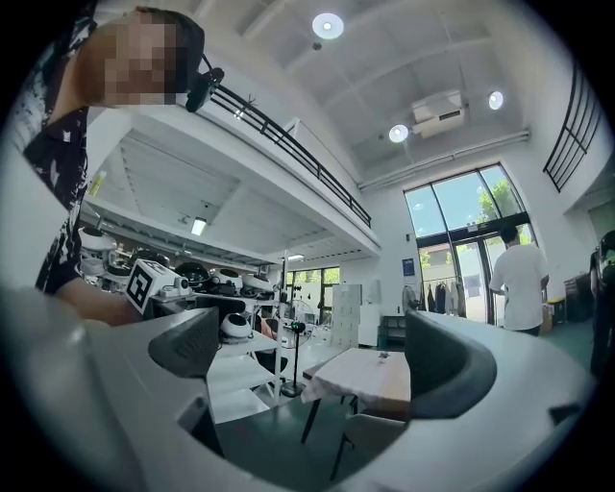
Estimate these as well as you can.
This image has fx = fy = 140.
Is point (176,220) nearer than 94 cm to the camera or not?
No

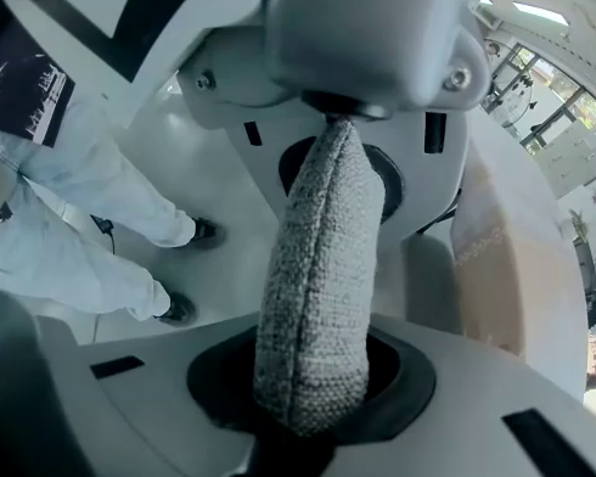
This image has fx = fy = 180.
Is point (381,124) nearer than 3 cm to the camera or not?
No

